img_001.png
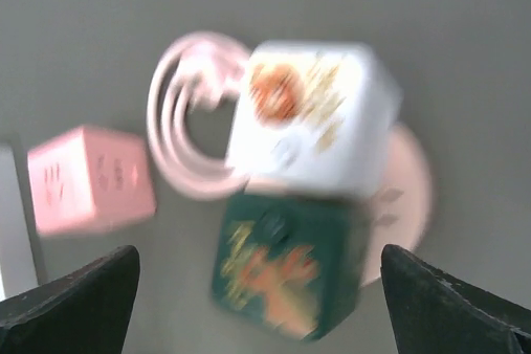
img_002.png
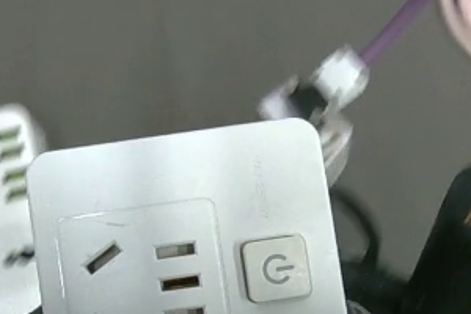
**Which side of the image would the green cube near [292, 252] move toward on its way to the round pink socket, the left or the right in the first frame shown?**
Right.

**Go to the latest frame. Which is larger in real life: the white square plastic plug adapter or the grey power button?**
The white square plastic plug adapter.

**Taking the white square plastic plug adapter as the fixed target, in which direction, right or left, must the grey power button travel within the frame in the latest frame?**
Left.

